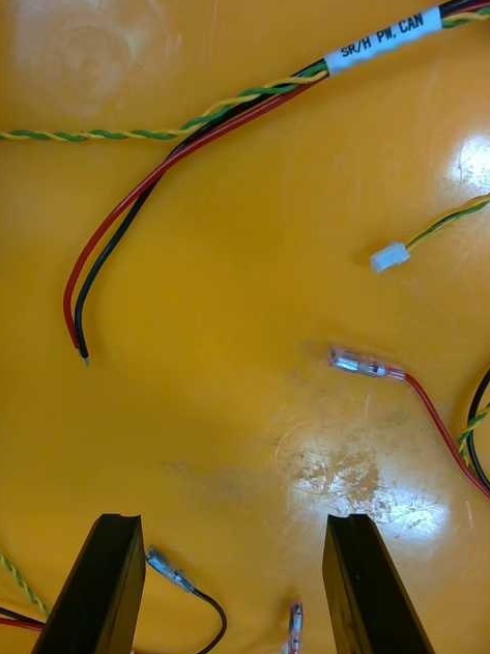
Any idea how far the spot at pixel x=380, y=255 is from the spot at pixel x=334, y=56? Answer in mm. Return JSON.

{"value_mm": 49}

Next, the distance between the spot at pixel x=211, y=29 and the spot at pixel x=246, y=238. Answer in mm. Return JSON.

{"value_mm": 48}

Need the closer of the spot at pixel x=211, y=29 and the spot at pixel x=344, y=395 to the camera. Return JSON.

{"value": "spot at pixel x=211, y=29"}

How far back from the lens is the spot at pixel x=380, y=255? Answer in mm. Return JSON.

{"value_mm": 110}

Distance between the spot at pixel x=81, y=467 and the spot at pixel x=305, y=442 please
Answer in mm. Return JSON.

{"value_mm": 77}

How far away does the spot at pixel x=305, y=442 sit from the point where this was shot? Answer in mm. Return JSON.

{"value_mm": 135}

Depth of the spot at pixel x=246, y=238 from the viewer? Answer in mm. Return JSON.

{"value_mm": 109}

